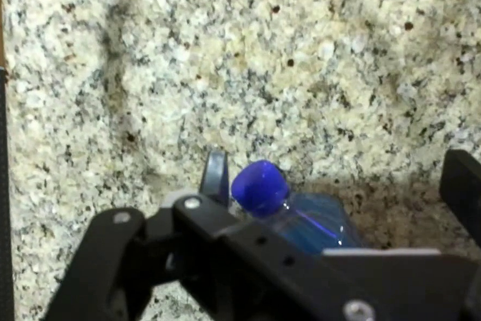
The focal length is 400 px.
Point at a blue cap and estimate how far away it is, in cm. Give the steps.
Position in the image: (261, 188)
Edges: (242, 208), (280, 170)
Size in the image = sqrt((280 - 242)^2 + (208 - 170)^2) = 54 px
Actual size: about 3.1 cm
Distance from the camera = focal length * actual size / size in the image = 400 * 3.1 / 54 = 23.0 cm
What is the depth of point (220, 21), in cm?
23.9
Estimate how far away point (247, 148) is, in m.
0.264
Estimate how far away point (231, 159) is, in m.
0.267
